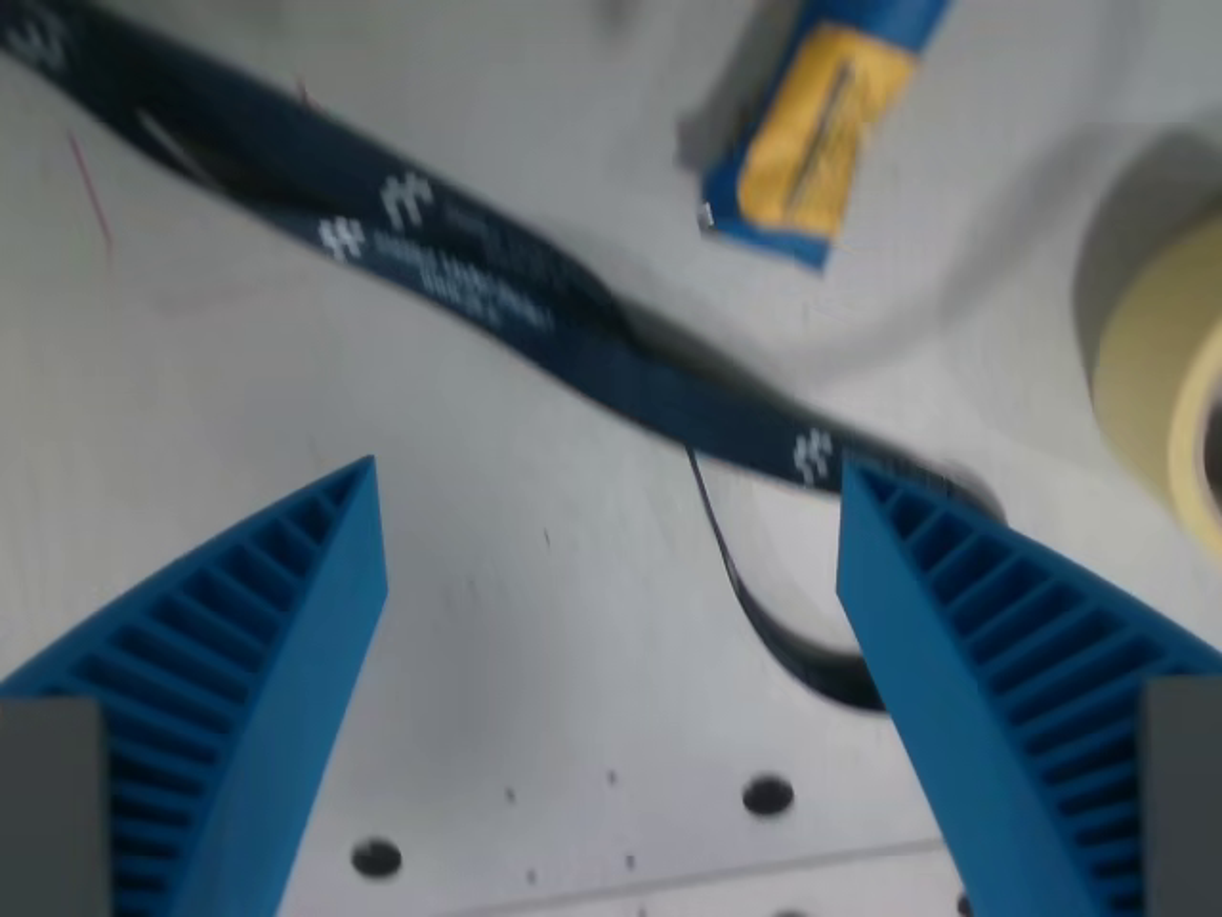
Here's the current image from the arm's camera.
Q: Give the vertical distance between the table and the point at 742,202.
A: It's 26 millimeters up.
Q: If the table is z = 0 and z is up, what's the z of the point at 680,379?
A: It's 16 millimeters up.
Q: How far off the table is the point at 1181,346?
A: Its height is 41 millimeters.
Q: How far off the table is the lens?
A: The camera is at 325 millimeters.
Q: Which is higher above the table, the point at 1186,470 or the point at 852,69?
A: The point at 1186,470 is higher.
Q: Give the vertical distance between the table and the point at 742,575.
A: Its height is 0 millimeters.
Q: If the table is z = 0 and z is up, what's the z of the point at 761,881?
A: It's 0 millimeters up.
